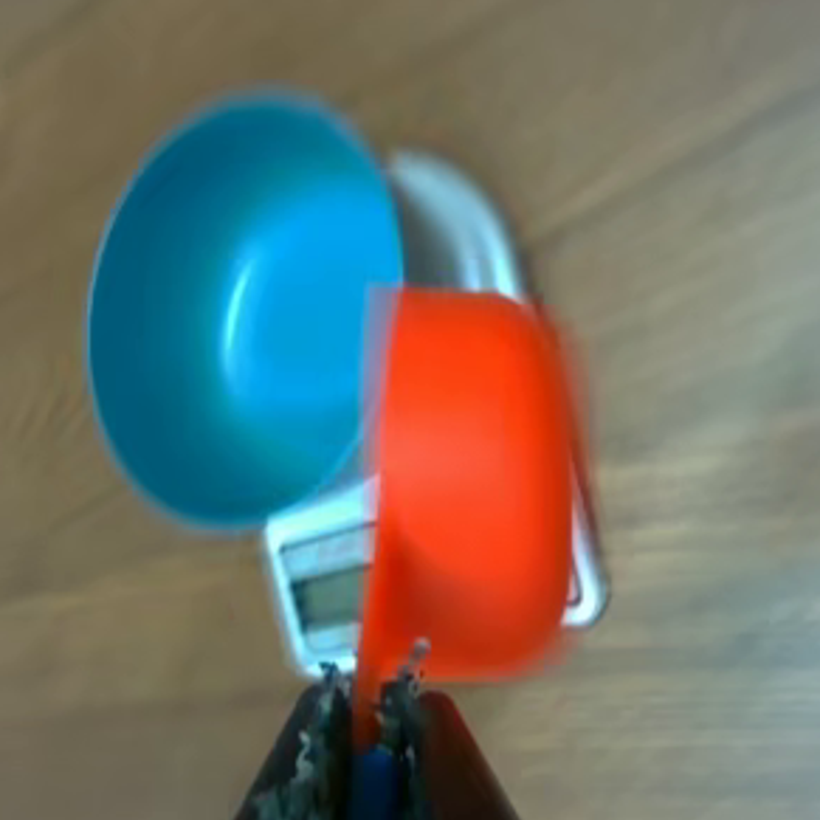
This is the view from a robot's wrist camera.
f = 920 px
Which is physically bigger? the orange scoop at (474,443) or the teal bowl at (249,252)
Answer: The teal bowl
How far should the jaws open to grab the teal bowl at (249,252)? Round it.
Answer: 0.12 meters
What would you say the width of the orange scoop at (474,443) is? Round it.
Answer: 0.02 meters
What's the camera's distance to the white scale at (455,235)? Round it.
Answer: 0.37 meters
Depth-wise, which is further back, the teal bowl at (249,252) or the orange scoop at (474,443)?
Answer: The teal bowl
